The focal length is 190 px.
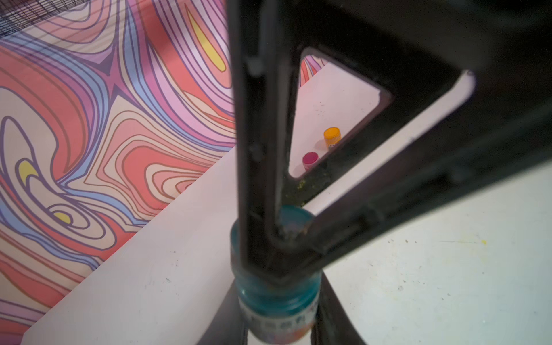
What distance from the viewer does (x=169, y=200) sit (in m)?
0.53

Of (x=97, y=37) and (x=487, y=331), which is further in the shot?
(x=97, y=37)

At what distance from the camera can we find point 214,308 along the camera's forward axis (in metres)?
0.29

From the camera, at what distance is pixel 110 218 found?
45.6 cm

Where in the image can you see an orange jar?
(331, 136)

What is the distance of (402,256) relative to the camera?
239 mm

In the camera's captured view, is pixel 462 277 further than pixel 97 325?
No

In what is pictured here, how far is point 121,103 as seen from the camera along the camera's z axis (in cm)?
41.9

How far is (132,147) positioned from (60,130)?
0.11 m

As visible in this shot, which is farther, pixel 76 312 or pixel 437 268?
pixel 76 312

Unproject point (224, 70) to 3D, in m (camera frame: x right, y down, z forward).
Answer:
(-0.145, -0.254, 0.530)

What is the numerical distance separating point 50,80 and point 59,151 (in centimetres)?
12.4

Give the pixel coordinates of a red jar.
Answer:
(309, 158)

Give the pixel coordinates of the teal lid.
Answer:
[295, 218]

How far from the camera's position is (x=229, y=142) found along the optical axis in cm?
59.2

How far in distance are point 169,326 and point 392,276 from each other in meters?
0.33

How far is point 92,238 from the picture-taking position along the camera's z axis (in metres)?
0.45

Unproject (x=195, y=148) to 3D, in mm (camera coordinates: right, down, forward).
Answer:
(-225, -54, 537)

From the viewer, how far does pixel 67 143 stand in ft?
1.26

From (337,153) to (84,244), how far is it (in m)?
0.61
